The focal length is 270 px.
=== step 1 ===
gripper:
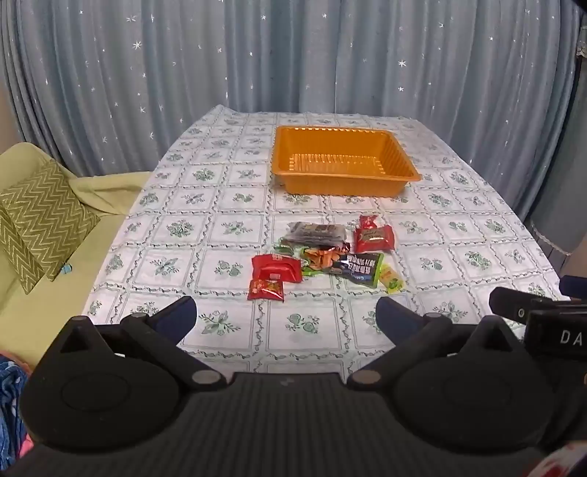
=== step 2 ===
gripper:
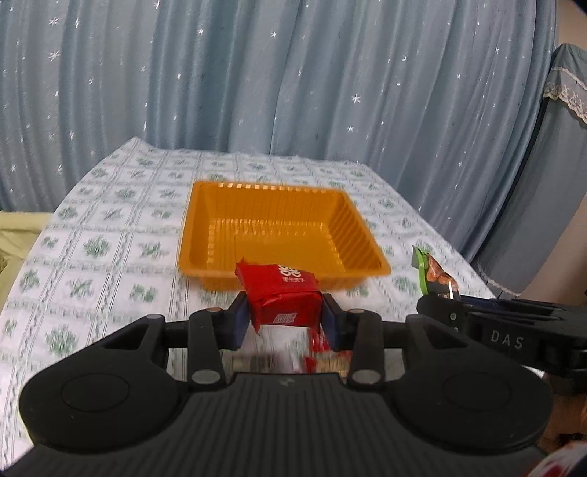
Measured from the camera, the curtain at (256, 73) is 66.2 cm away.
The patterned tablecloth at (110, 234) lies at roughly 38.9 cm from the camera.
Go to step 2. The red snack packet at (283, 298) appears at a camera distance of 13.3 cm.
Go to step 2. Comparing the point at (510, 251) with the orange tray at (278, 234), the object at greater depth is the point at (510, 251).
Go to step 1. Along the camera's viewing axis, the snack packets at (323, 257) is 35.9 cm out.
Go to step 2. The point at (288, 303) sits 13.4 cm from the camera.
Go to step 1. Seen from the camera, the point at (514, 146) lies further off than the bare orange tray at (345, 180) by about 51.7 cm.
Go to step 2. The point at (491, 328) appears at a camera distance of 11.2 cm.
